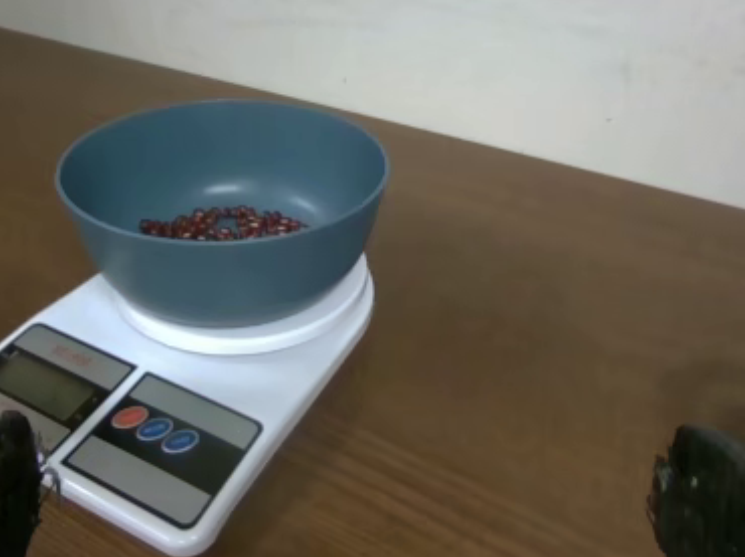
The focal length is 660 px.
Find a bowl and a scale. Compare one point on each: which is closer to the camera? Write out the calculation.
Bowl: pixel (222, 153), depth ~ 41.4 cm
Scale: pixel (164, 405), depth ~ 30.0 cm
Depths: 30.0 < 41.4
Closer: scale
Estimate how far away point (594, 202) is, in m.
0.554
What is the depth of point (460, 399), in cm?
34.4
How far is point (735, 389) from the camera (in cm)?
36.5
